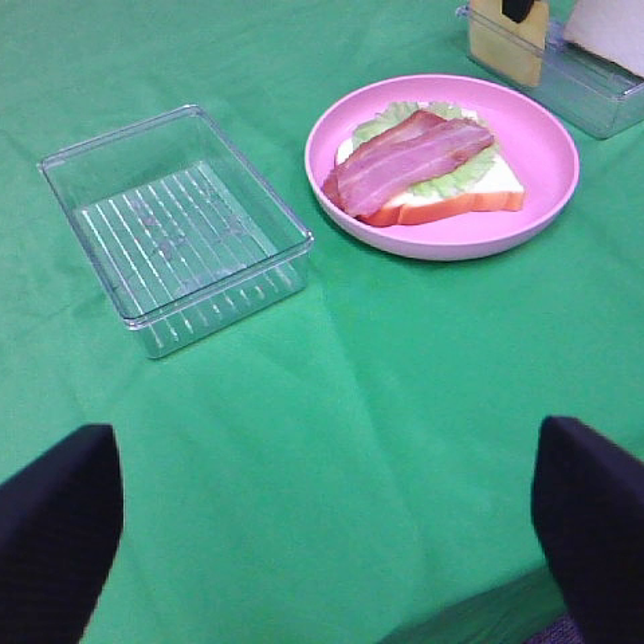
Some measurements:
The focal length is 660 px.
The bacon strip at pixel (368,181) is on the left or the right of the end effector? Right
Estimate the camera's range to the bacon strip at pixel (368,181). 0.502 m
